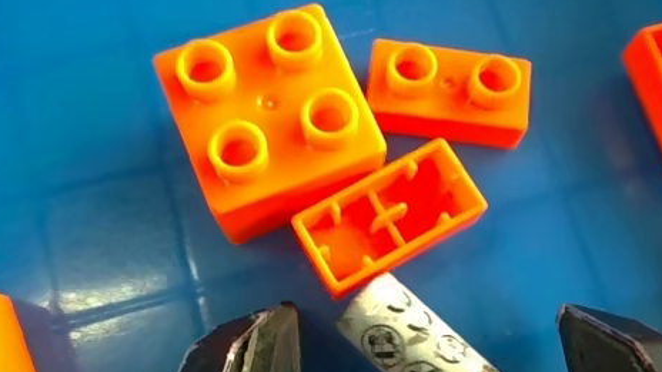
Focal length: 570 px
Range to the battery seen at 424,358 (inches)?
3.6in, roughly.

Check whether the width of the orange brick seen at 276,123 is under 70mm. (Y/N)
Y

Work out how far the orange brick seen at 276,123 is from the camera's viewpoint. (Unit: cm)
9.5cm or so.

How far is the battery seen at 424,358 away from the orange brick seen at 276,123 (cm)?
roughly 4.6cm

